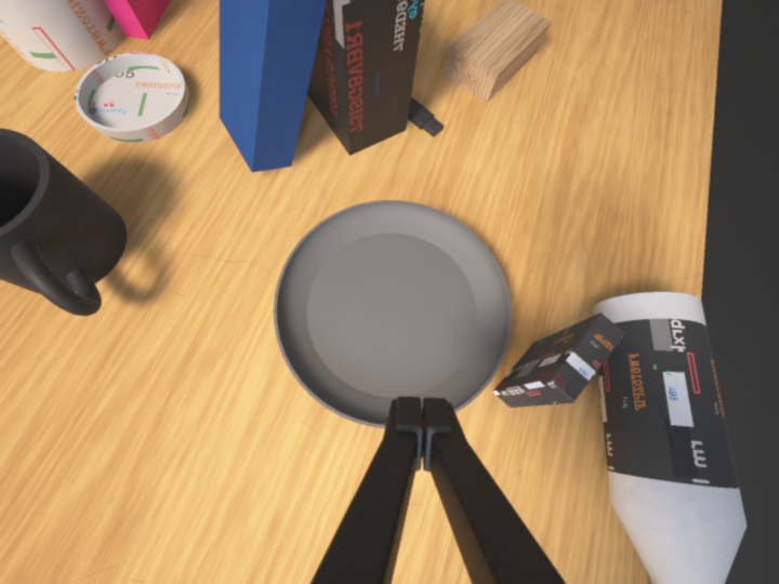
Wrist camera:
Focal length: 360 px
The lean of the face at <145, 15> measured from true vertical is 0 degrees.
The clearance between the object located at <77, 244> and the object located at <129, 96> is 4.9 cm.
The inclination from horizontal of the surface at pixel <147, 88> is 0 degrees.
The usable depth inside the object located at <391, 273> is 1.4 cm.
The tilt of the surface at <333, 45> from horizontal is 90 degrees.
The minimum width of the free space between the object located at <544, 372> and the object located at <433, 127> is 17.3 cm.
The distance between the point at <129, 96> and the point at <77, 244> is 14.6 cm.
